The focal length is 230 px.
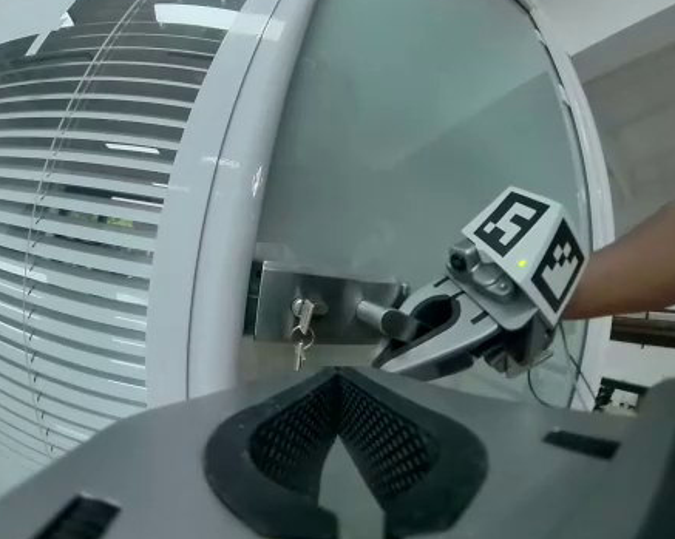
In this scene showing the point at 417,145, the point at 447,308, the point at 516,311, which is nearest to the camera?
the point at 516,311

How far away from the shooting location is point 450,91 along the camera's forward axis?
29.5 cm

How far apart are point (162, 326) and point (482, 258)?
0.790 feet

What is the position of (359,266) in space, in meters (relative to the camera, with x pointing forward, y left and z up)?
(0.245, -0.023, 0.003)

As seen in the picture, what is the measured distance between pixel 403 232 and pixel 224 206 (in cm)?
19.4

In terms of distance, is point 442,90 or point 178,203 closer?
point 178,203

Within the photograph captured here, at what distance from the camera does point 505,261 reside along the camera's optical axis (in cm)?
13.6

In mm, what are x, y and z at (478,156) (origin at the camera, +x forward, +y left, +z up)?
(317, -227, 178)

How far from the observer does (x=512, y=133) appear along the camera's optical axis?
1.191ft

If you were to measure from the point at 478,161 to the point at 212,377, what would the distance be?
1.427 feet

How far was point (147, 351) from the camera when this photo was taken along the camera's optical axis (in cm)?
13.3

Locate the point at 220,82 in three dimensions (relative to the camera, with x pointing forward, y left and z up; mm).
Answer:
(142, 95, 149)

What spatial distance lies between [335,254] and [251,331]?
4.31 inches

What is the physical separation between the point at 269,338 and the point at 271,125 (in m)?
0.183

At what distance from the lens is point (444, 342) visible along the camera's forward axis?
0.161 metres

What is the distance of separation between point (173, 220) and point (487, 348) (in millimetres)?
241

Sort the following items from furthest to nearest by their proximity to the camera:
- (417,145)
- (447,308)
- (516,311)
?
(417,145) → (447,308) → (516,311)

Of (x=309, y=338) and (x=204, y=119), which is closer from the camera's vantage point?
(x=204, y=119)

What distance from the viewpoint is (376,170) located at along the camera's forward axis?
0.810 feet

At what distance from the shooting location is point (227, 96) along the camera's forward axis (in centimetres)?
14.5

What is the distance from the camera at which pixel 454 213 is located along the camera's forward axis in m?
0.295

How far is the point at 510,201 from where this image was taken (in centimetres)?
15.9

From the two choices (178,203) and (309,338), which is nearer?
(178,203)
